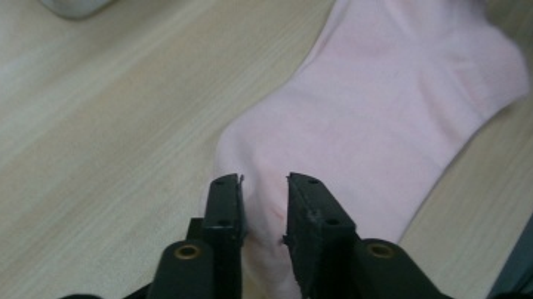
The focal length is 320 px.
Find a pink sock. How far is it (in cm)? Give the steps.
Pixel: (412, 71)
Edges: (292, 77), (427, 195)
Size in the image = sqrt((427 - 292)^2 + (195 - 77)^2) = 179 px
Actual size ≈ 8.5 cm
Distance from the camera = focal length * actual size / size in the image = 320 * 8.5 / 179 = 15.2 cm
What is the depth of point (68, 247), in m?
0.130
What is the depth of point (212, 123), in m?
0.155
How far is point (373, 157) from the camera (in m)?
0.138
